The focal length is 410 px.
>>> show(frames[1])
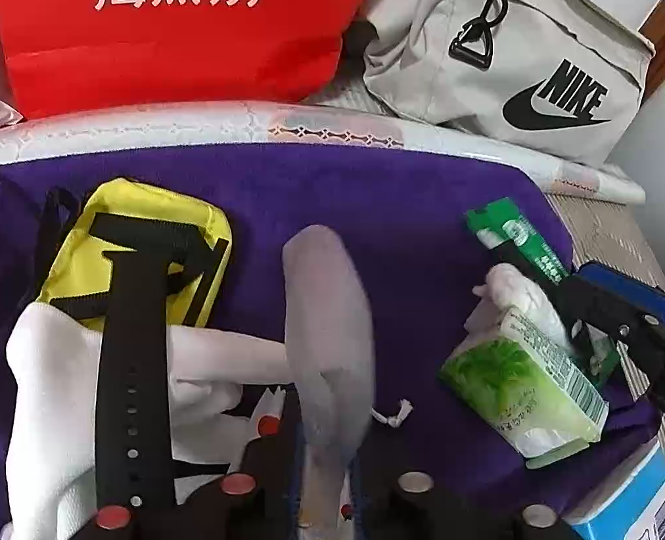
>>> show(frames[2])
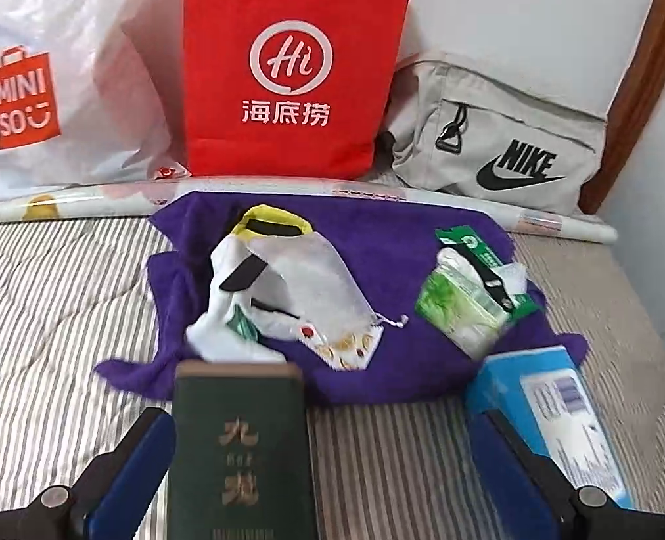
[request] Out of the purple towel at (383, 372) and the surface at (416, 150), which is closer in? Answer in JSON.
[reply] {"result": "purple towel at (383, 372)"}
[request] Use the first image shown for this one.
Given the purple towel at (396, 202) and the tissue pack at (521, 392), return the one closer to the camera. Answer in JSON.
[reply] {"result": "tissue pack"}
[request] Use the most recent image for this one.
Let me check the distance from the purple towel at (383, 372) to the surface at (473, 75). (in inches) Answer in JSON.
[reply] {"result_in": 14.6}
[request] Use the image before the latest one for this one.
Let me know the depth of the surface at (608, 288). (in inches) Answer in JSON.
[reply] {"result_in": 6.6}
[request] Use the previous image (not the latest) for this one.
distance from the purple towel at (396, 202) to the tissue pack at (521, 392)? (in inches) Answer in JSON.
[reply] {"result_in": 5.0}
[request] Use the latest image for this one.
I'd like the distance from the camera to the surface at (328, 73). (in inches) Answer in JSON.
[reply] {"result_in": 15.6}
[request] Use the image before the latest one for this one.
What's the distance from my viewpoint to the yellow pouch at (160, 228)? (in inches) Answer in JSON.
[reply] {"result_in": 6.3}
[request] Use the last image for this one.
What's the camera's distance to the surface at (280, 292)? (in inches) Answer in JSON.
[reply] {"result_in": 12.3}
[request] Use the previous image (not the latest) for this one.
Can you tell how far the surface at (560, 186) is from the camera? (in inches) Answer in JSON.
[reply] {"result_in": 12.5}
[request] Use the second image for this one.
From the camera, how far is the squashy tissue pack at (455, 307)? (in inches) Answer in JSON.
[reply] {"result_in": 13.0}
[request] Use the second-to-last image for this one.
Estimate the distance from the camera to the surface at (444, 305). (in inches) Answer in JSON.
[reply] {"result_in": 8.6}
